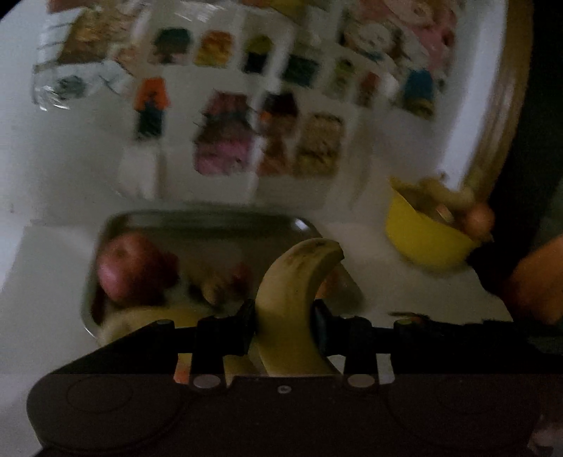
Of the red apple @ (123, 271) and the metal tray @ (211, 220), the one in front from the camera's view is the red apple.
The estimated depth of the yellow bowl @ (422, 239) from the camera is 36.7 cm.
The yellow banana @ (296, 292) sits 14.5 cm from the camera.
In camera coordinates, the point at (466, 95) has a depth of 41.1 cm.
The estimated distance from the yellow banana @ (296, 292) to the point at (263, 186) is 25.2 cm.
